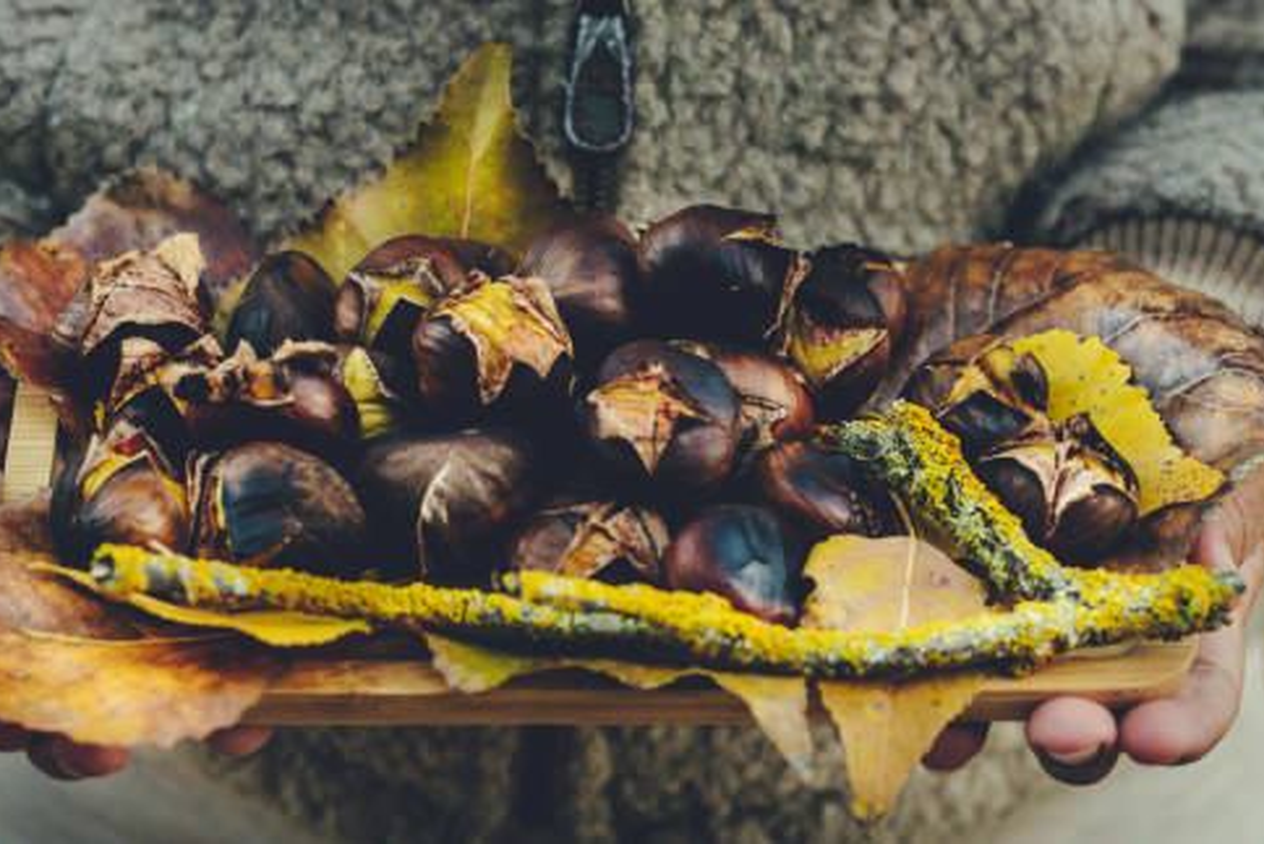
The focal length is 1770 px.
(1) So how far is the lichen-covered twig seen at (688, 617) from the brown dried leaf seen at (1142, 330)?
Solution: 5.6 inches.
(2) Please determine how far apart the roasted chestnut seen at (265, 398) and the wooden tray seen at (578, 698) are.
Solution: 3.7 inches.
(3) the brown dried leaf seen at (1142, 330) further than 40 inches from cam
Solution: No.
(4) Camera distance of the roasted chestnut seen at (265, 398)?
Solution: 15.3 inches.
